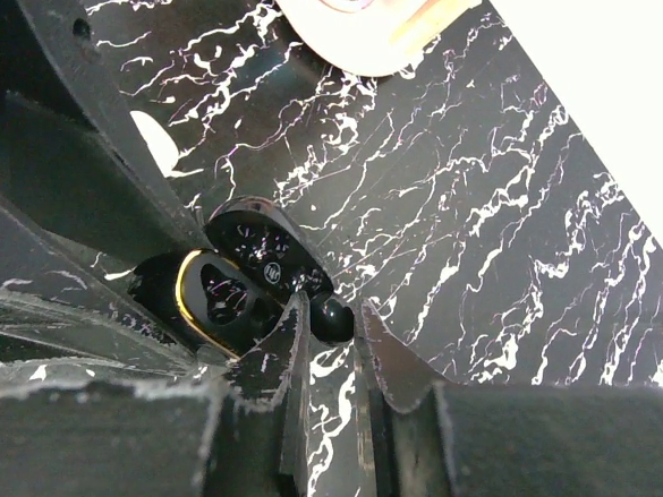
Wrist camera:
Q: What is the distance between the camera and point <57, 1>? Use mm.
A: The camera is 87 millimetres from point <57, 1>.
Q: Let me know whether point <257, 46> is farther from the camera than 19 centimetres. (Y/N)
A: Y
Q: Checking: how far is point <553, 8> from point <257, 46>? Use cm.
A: About 39.4 centimetres apart.
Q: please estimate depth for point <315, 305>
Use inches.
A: The camera is 5.6 inches from point <315, 305>.
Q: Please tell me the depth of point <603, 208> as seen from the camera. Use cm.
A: It's about 63.4 centimetres away.
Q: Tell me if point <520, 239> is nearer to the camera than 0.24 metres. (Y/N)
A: N
